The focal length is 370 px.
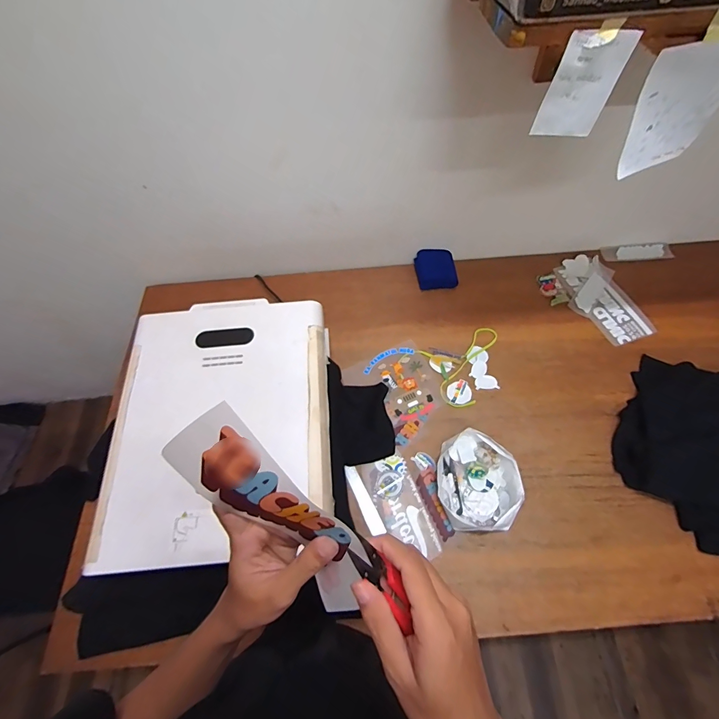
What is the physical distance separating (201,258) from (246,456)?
96.2 cm

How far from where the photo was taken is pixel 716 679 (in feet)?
4.00

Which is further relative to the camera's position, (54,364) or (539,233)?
(54,364)

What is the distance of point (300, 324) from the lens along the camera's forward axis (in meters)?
0.79

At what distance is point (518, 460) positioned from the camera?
0.82m

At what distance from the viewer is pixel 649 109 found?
0.46m

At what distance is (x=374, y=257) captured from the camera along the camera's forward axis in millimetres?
1097

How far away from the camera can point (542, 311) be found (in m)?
1.01

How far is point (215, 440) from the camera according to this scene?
0.773 ft

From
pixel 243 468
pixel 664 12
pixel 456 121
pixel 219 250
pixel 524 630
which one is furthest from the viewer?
pixel 219 250

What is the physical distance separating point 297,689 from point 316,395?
1.421ft

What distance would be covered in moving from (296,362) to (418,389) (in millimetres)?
322

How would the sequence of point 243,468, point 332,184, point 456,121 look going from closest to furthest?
point 243,468, point 456,121, point 332,184

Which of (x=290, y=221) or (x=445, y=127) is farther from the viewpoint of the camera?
(x=290, y=221)

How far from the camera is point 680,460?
754 millimetres

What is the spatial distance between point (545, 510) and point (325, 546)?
666 mm

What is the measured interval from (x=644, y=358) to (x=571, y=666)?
3.563 feet

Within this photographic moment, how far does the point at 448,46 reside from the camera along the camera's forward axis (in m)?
0.74

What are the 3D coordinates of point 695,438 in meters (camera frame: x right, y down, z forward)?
(0.704, 0.165, 0.772)

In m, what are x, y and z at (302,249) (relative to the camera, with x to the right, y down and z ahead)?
(-0.162, -0.313, 1.050)

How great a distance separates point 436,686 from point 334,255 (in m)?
1.00

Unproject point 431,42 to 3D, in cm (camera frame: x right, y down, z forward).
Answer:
(14.4, -63.5, 73.8)

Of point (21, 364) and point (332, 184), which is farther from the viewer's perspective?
point (21, 364)
